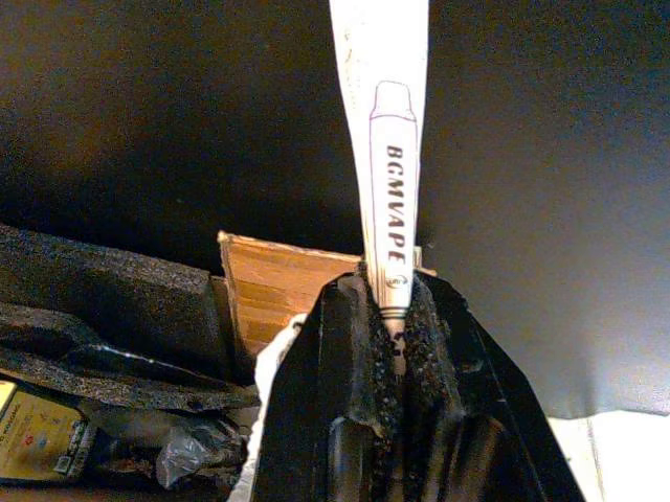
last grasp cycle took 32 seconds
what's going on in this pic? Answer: A black gripper is holding a narrow white printed packet, with a piece of cardboard, clear plastic and a yellowish package in the background.
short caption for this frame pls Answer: Gripper holding a white BGMVAPE packet
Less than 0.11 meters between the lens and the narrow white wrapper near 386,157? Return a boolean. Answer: True
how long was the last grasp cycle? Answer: The last grasp cycle took 32 seconds.
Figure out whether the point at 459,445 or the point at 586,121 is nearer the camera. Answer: The point at 459,445.
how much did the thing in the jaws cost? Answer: can't tell from a photo
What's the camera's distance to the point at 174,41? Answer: 0.177 meters.
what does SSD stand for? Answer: solid-state drive
